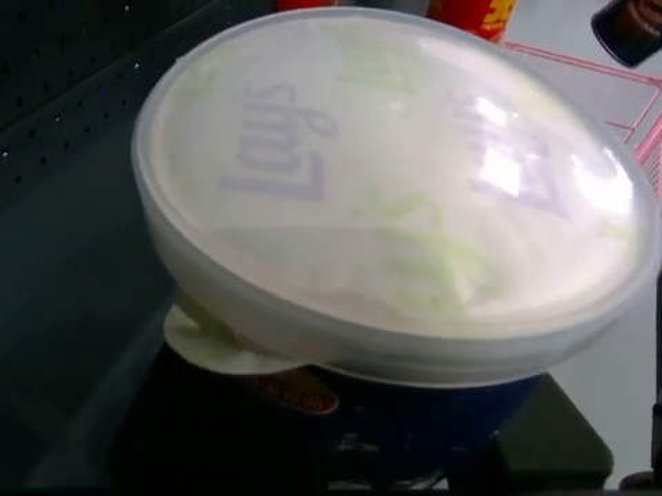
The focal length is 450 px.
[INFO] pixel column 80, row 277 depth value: 29.3 cm
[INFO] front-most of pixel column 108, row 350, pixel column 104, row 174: pixel column 108, row 350
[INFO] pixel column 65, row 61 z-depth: 34.4 cm
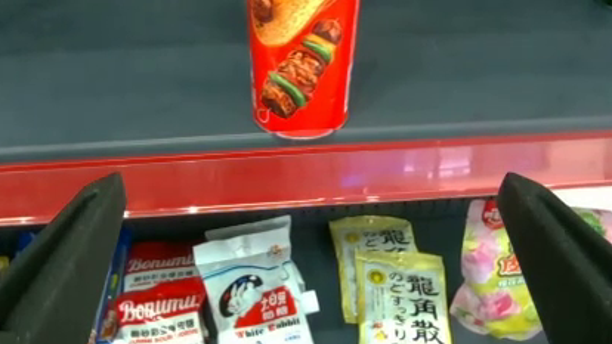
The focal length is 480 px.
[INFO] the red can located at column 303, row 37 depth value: 27.2 cm
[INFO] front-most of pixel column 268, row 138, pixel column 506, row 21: pixel column 268, row 138
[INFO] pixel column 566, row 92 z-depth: 38.1 cm
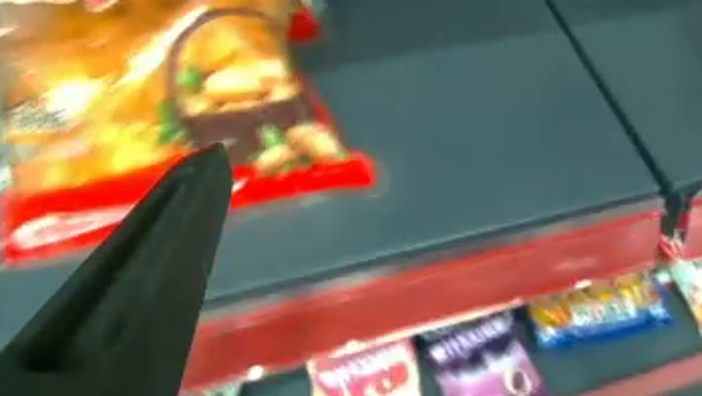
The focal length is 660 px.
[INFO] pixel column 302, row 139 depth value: 33.4 cm
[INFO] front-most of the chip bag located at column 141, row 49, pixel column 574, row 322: the chip bag located at column 141, row 49
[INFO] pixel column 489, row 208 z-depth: 34.9 cm
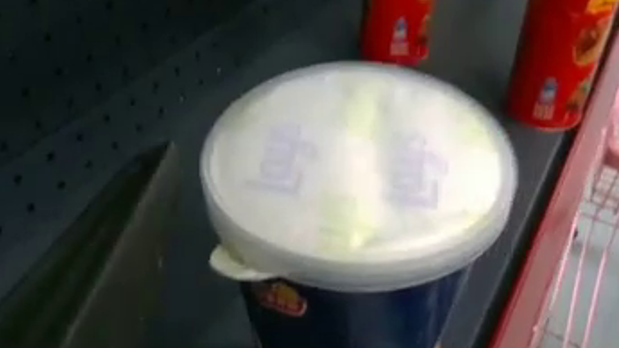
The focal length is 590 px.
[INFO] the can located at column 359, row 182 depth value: 12.0 cm
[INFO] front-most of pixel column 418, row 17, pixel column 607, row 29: pixel column 607, row 29
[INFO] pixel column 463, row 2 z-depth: 65.7 cm
